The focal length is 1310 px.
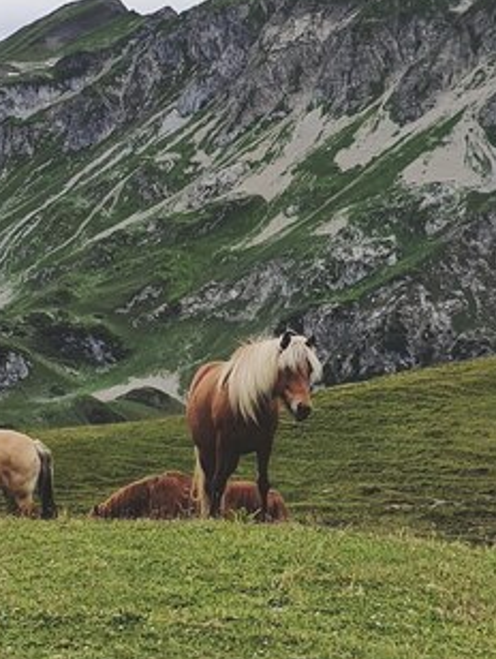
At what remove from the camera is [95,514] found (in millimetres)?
37437

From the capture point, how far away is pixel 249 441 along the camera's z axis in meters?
30.4

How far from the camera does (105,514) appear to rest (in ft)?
123

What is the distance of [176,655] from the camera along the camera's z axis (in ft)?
60.5

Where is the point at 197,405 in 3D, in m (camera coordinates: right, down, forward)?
(-1.20, 1.82, 31.24)

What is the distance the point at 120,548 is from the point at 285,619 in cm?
607

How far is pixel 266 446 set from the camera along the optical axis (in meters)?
30.6

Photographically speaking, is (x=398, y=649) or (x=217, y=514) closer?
(x=398, y=649)

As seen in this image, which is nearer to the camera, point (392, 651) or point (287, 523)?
point (392, 651)

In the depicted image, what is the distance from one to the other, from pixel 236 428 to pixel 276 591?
9.09 m

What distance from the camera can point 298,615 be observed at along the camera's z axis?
20.1m

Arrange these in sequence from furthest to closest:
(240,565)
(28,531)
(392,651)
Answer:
1. (28,531)
2. (240,565)
3. (392,651)

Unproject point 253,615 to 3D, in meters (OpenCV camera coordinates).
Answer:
(0.08, 4.33, 20.01)

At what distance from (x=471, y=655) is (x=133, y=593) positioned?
19.9ft

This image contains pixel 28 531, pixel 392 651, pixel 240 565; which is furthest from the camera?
pixel 28 531

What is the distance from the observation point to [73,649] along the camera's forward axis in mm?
19064

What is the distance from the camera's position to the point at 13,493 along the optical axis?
32887 millimetres

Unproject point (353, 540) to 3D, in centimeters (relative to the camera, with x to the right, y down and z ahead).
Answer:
(210, 420, 2634)

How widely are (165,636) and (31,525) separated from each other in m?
10.6

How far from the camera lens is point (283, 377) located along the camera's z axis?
28.7 meters

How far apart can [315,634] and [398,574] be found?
13.3 ft

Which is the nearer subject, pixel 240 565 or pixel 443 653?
pixel 443 653

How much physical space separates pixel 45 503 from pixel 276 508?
7.48 m
